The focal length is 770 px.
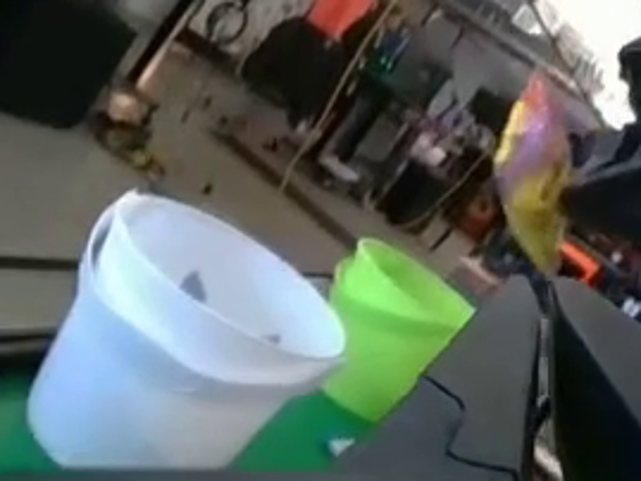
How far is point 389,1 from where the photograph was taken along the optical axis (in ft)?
16.611

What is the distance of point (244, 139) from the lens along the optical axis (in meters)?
5.186

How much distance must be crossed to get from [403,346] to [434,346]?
27 millimetres

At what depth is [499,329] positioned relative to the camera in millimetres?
86

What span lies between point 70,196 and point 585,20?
3.297 metres

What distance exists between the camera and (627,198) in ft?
1.179

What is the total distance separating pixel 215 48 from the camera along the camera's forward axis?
5.101 m

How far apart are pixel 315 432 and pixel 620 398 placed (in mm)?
567

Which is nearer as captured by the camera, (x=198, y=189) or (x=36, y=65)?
(x=36, y=65)

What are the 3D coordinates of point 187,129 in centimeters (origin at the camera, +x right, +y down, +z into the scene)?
(-78.2, -68.1, 491.1)

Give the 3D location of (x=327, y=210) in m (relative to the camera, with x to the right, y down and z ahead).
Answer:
(0.066, -0.193, 5.017)

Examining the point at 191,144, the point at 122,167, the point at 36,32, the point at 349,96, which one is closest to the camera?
the point at 36,32

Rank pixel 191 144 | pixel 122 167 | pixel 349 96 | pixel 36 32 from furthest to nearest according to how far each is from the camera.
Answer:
pixel 349 96 > pixel 191 144 > pixel 122 167 > pixel 36 32

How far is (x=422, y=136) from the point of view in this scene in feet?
16.630

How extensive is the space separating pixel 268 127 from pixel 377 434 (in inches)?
203.76

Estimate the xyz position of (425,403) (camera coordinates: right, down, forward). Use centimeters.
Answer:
(1.0, 1.5, 7.0)

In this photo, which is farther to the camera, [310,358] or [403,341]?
[403,341]

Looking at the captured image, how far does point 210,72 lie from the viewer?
16.762 feet

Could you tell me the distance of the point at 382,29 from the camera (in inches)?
199.88

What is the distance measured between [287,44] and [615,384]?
17.195 feet

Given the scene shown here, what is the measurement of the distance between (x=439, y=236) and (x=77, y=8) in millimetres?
2619

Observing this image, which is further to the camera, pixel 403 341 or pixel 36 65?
pixel 36 65

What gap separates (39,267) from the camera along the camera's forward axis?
264.6 centimetres
